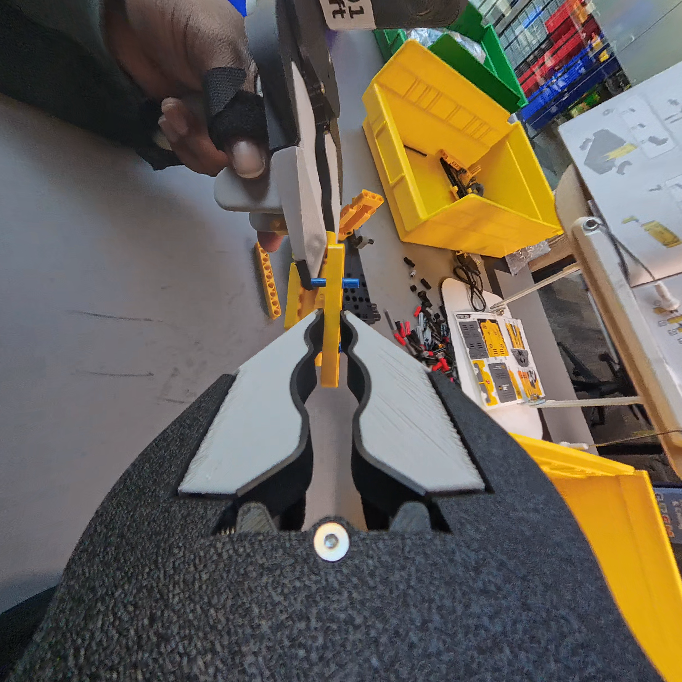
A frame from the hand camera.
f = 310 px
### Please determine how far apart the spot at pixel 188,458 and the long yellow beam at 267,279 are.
It's about 204mm.

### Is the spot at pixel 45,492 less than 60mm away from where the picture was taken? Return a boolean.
false

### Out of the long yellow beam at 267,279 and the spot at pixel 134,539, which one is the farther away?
The long yellow beam at 267,279.

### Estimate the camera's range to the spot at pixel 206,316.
About 223mm from the camera.

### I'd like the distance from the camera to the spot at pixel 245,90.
Close to 146mm.

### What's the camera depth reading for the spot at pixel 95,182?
Roughly 209mm.

